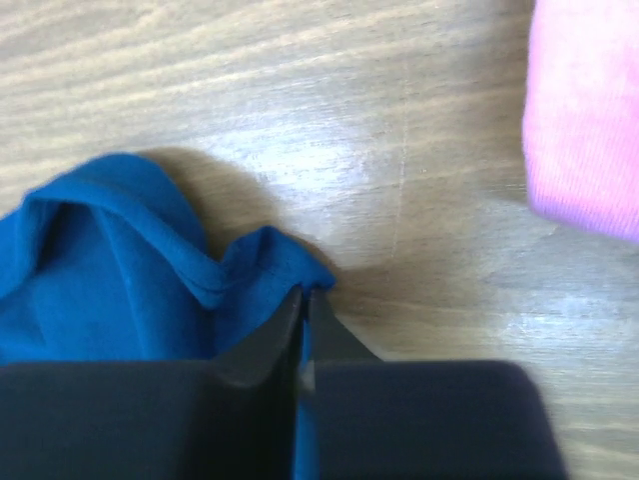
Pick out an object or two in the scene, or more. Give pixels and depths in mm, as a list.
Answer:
- pink t-shirt (584, 110): 71 mm

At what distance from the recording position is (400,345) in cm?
14.8

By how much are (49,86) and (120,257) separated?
0.088 metres

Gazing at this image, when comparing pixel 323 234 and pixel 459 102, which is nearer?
pixel 459 102

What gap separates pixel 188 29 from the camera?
5.56 inches

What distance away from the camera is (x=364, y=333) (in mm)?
151

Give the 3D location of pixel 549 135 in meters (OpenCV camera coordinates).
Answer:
(0.045, -0.021, 0.076)

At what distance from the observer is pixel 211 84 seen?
144 mm

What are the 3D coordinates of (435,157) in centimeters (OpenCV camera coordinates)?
(3.7, -2.8, 12.8)

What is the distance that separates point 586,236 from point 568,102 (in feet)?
0.213

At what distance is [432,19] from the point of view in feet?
0.388

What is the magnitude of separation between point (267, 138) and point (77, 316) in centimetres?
12.0

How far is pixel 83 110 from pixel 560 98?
6.83 inches

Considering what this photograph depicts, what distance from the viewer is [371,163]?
0.441 ft

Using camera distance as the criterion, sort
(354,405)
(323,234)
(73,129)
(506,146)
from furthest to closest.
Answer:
1. (73,129)
2. (323,234)
3. (506,146)
4. (354,405)

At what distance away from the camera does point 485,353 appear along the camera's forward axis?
0.139 metres

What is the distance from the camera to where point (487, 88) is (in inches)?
4.67

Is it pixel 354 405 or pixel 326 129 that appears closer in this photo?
pixel 354 405
